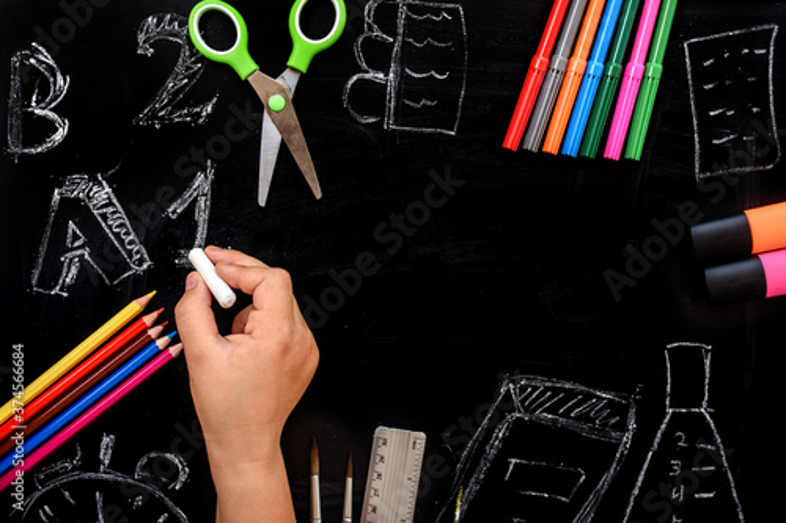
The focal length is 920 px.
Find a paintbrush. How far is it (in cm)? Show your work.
Position in the image: (348, 492)
Edges: (348, 522), (349, 453)
Apparent size = sqrt((349 - 348)^2 + (522 - 453)^2) = 69 px
Actual size: about 4.2 cm
Distance = focal length * actual size / apparent size = 920 * 4.2 / 69 = 56.0 cm
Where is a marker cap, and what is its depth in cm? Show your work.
Position in the image: (722, 237)
Edges: (694, 242), (750, 234)
Apparent size = sqrt((750 - 694)^2 + (242 - 234)^2) = 57 px
Actual size: about 3.4 cm
Distance = focal length * actual size / apparent size = 920 * 3.4 / 57 = 54.9 cm
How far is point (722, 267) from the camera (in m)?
0.56
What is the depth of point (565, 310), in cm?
56.9
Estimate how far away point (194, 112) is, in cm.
57.0
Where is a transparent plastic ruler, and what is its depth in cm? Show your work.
Position in the image: (393, 476)
Edges: (384, 522), (403, 431)
Apparent size = sqrt((403 - 384)^2 + (522 - 431)^2) = 93 px
Actual size: about 5.8 cm
Distance = focal length * actual size / apparent size = 920 * 5.8 / 93 = 57.4 cm
